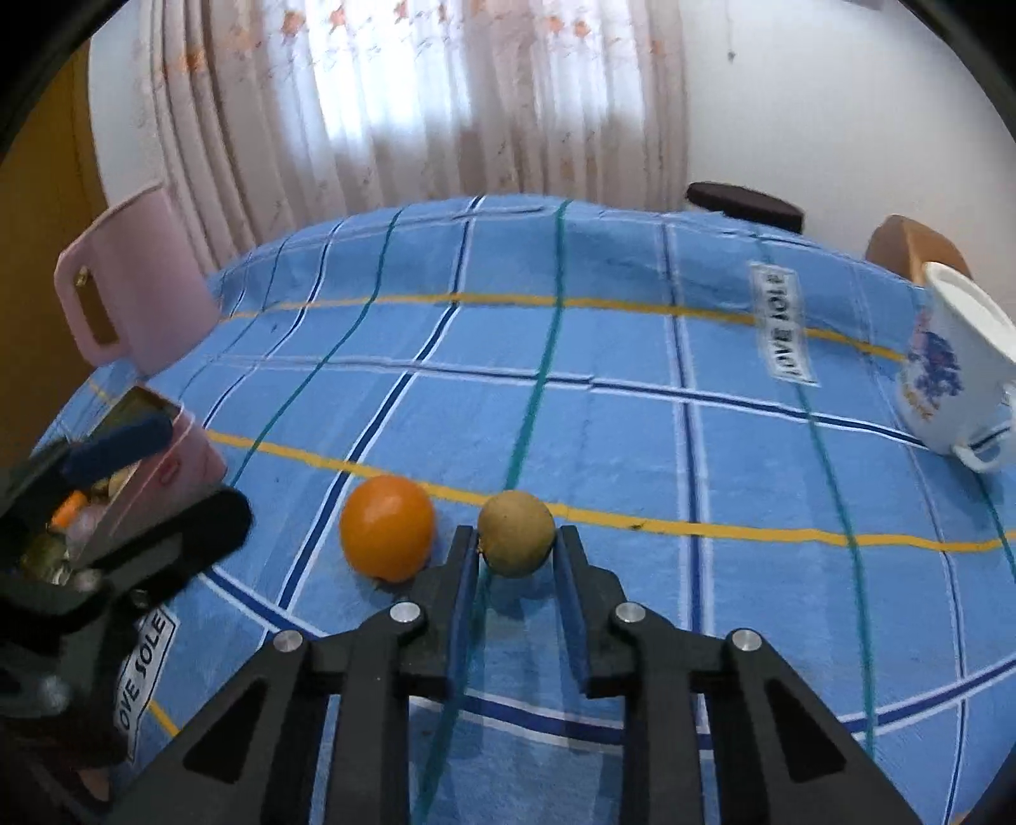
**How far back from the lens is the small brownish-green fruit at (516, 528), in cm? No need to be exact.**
11

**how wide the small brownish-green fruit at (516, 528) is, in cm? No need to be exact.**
2

